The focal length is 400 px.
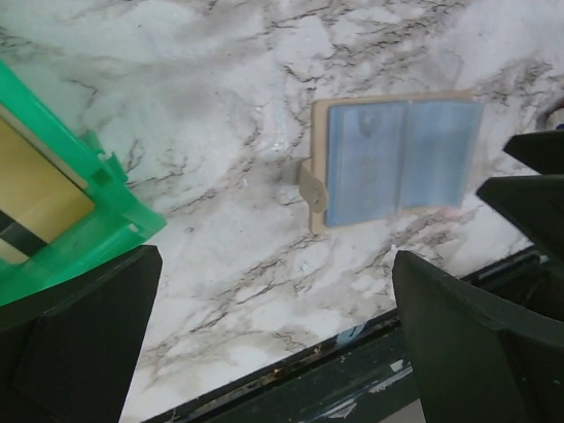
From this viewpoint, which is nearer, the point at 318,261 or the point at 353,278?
the point at 318,261

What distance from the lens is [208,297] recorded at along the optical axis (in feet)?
1.00

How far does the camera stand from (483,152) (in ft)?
1.26

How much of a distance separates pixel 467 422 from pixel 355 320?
31.0 cm

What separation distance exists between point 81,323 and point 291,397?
0.33 meters

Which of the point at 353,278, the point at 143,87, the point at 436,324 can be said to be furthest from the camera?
the point at 353,278

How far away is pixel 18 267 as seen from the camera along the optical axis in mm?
234

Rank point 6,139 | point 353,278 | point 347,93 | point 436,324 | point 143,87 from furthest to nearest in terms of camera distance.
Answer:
point 353,278, point 347,93, point 143,87, point 6,139, point 436,324

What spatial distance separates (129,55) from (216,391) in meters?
0.27

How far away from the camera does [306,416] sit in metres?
0.40

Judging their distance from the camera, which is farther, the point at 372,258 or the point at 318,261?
the point at 372,258

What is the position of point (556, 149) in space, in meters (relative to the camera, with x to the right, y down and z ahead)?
(0.190, -0.043, 0.273)

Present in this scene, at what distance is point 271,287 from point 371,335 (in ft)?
0.48

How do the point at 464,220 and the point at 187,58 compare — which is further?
the point at 464,220

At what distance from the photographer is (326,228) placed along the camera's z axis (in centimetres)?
32.9

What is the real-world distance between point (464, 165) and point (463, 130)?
0.03 metres

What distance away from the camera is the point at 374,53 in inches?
11.56

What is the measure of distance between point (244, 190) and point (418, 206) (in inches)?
6.69

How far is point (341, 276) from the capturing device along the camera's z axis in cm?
35.8

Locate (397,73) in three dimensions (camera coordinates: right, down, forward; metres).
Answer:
(0.090, -0.107, 0.309)

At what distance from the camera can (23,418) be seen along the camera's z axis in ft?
0.25

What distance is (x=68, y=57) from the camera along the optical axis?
0.704 ft

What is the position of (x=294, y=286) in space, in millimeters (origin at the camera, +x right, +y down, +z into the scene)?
(11, 63, 339)
